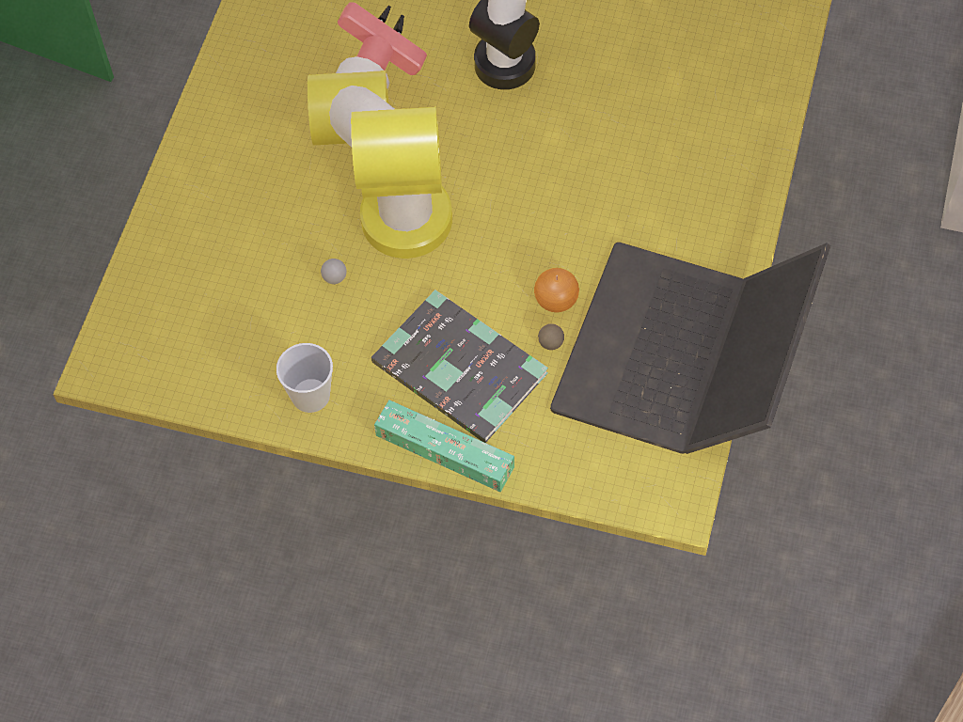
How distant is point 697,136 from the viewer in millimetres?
2964

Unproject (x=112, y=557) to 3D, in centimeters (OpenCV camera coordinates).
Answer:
(-69.1, 36.9, 344.0)

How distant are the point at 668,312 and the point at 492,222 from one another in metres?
0.320

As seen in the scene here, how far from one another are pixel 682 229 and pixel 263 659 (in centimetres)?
112.9

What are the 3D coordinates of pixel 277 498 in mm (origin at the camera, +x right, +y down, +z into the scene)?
(-387, 262, 3490)

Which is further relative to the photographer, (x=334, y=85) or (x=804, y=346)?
(x=804, y=346)

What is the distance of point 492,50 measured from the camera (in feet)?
9.738

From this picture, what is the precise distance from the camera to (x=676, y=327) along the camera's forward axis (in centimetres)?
278.1

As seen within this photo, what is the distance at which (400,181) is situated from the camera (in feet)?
8.456

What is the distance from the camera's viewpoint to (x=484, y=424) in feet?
8.875

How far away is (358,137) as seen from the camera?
2.543 m

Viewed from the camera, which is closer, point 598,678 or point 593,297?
point 593,297

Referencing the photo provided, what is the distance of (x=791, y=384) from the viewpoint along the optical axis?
3.582 meters

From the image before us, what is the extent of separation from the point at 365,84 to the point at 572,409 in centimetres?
58.8

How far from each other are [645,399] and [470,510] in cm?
82.2

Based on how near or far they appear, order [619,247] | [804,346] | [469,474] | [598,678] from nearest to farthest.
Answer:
[469,474] → [619,247] → [598,678] → [804,346]

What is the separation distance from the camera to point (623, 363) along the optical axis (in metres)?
2.754
